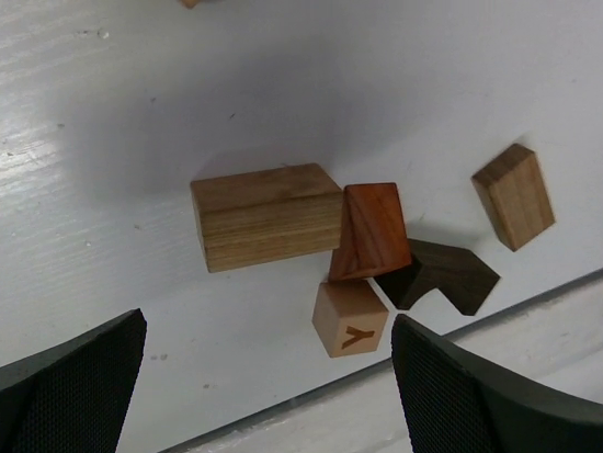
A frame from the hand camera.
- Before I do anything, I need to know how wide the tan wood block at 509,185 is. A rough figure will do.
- 0.03 m
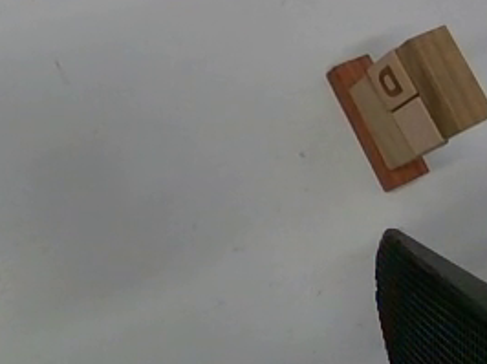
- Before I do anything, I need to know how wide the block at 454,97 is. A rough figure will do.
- 0.03 m
